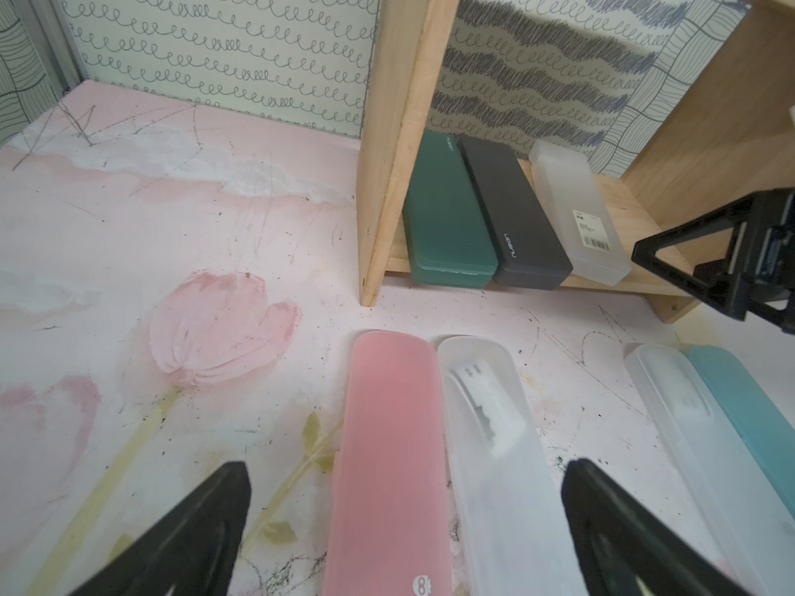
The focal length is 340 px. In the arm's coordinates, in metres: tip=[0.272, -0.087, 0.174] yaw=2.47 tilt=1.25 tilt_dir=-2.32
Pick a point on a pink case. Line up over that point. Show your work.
Pink case: at (387, 553)
Going straight down, the gripper lands at: (351, 558)
Error right in the picture ≈ 0.021 m
Error up in the picture ≈ 0.003 m
Picture right, in the arm's axes = (cos(yaw), sin(yaw)) = (cos(2.47), sin(2.47)) = (-0.783, 0.622)
Picture up, in the arm's axes = (-sin(yaw), cos(yaw)) = (-0.622, -0.783)
Move = error right × picture right + error up × picture up = 0.021 × (-0.783, 0.622) + 0.003 × (-0.622, -0.783) = (-0.018, 0.011) m
New position = tip + move = (0.272, -0.087) + (-0.018, 0.011) = (0.254, -0.076) m
Distance to move = √((-0.018)² + 0.011²) = 0.021 m
Lined up before moving (within 0.02 m)? 0.021 ≥ 0.02, so no
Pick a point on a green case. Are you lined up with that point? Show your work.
Green case: at (453, 257)
Going straight down, the gripper lands at: (351, 558)
Error right in the picture ≈ 0.053 m
Error up in the picture ≈ 0.171 m
Picture right, in the arm's axes = (cos(yaw), sin(yaw)) = (cos(2.47), sin(2.47)) = (-0.783, 0.622)
Picture up, in the arm's axes = (-sin(yaw), cos(yaw)) = (-0.622, -0.783)
Move = error right × picture right + error up × picture up = 0.053 × (-0.783, 0.622) + 0.171 × (-0.622, -0.783) = (-0.148, -0.101) m
New position = tip + move = (0.272, -0.087) + (-0.148, -0.101) = (0.124, -0.188) m
Distance to move = √((-0.148)² + (-0.101)²) = 0.179 m
Lined up (within 0.02 m)? 0.179 ≥ 0.02, so no
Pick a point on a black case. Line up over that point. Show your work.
Black case: at (533, 259)
Going straight down, the gripper lands at: (351, 558)
Error right in the picture ≈ 0.125 m
Error up in the picture ≈ 0.186 m
Picture right, in the arm's axes = (cos(yaw), sin(yaw)) = (cos(2.47), sin(2.47)) = (-0.783, 0.622)
Picture up, in the arm's axes = (-sin(yaw), cos(yaw)) = (-0.622, -0.783)
Move = error right × picture right + error up × picture up = 0.125 × (-0.783, 0.622) + 0.186 × (-0.622, -0.783) = (-0.214, -0.068) m
New position = tip + move = (0.272, -0.087) + (-0.214, -0.068) = (0.058, -0.155) m
Distance to move = √((-0.214)² + (-0.068)²) = 0.225 m
Lined up before moving (within 0.02 m)? 0.225 ≥ 0.02, so no
